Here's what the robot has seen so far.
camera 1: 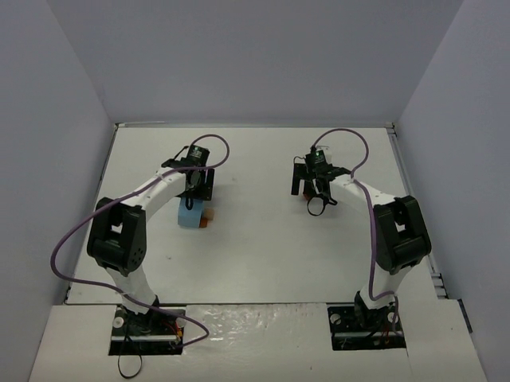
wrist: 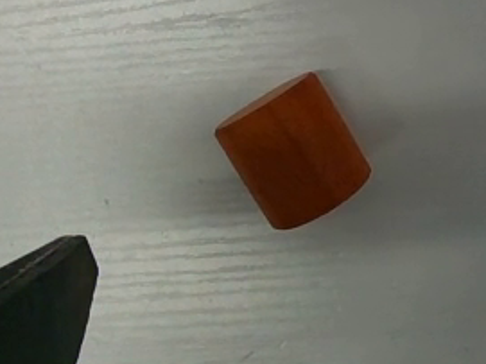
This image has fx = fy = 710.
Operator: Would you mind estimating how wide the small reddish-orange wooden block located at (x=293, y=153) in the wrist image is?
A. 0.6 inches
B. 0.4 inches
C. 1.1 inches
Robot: C. 1.1 inches
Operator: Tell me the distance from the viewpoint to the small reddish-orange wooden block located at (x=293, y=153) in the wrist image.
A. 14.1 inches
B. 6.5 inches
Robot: B. 6.5 inches
